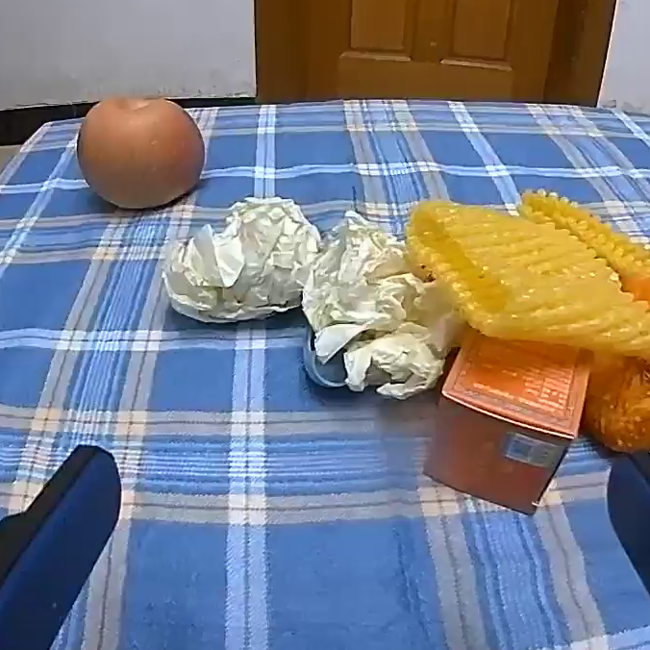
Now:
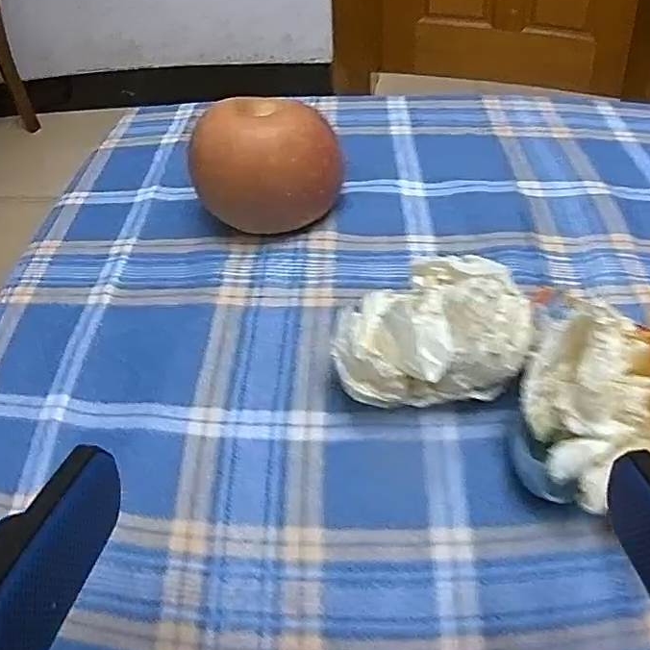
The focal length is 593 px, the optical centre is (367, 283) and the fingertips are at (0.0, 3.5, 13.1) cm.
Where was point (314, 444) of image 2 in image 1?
[150, 353]
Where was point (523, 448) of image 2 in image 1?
[309, 346]
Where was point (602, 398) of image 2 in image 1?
[356, 290]
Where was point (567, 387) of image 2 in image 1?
[334, 287]
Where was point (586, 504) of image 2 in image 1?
[350, 383]
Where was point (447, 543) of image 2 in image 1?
[244, 423]
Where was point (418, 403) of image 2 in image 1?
[230, 316]
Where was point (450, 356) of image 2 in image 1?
[244, 269]
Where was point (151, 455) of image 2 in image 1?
[27, 364]
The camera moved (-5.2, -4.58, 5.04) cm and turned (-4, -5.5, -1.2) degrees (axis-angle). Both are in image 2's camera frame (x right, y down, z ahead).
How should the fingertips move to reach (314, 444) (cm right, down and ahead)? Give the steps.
In image 1: (150, 353)
Lens distortion: small
Corrected for the turn = (150, 353) rotated by (4, 5.5, 1.2) degrees = (213, 306)
Shift in y = 306 − 444 = -138 px
Pixels from centre = 306 − 283 = 23 px
Depth = (focal length × move down − pixels from centre × move ahead) ÷ shift = (593 × (-4.58) − 23 × 5.04) ÷ (-138) = (-2715.94 − 115.92) ÷ (-138) = -2831.86 ÷ (-138) = 20.5 cm
Right of the camera ≈ -1.9 cm
Down from the camera ≈ 5.8 cm
Offset = (right, down, depth) − fingertips = (-1.9, 5.8, 20.5) − (0.0, 3.5, 13.1) = (-1.9, 2.3, 7.4) cm
Is that point where the fingertips would close? no
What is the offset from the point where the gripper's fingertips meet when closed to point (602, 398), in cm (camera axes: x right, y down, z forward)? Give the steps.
In image 1: (356, 290)
Lens distortion: too large to triangulate
Estimated depth ≈ 16.1 cm
Right of the camera ≈ 6.9 cm
Down from the camera ≈ 3.4 cm
Offset = (right, down, depth) − fingertips = (6.9, 3.4, 16.1) − (0.0, 3.5, 13.1) = (6.9, -0.1, 3.0) cm
Is that point where the fingertips would close? no
